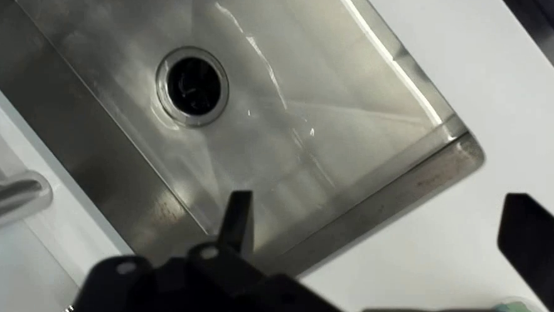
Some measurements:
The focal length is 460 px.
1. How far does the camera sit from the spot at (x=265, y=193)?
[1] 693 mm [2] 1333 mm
1
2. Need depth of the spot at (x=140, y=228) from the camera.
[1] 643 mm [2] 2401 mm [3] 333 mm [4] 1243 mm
1
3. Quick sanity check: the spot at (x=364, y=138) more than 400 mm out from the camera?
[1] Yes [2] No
1
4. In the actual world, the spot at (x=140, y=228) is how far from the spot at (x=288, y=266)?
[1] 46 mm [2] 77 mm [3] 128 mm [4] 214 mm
4
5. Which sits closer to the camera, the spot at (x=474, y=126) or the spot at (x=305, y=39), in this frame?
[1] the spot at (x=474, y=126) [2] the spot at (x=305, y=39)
1
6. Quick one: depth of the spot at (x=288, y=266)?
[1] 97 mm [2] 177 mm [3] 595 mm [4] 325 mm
3
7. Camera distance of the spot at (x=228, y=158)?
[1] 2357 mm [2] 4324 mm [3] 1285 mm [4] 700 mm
4
